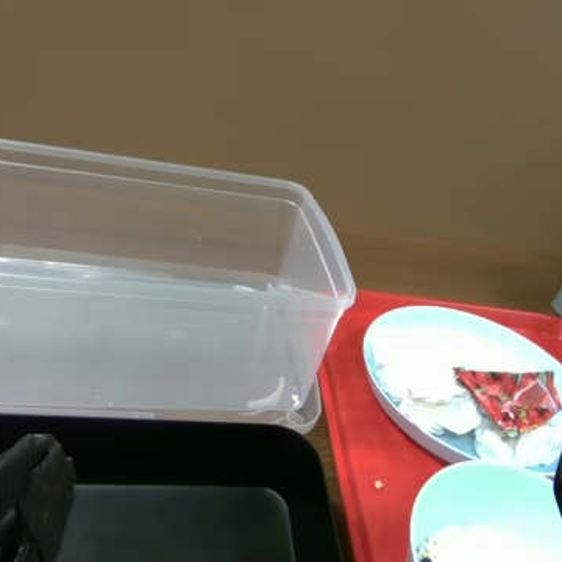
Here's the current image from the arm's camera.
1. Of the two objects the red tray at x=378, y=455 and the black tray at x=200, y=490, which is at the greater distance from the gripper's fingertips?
The red tray.
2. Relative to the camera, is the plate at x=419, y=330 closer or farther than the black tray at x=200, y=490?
Farther.
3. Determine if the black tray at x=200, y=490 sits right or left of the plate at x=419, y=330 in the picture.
Left.
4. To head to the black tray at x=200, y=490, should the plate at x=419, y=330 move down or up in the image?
Down.
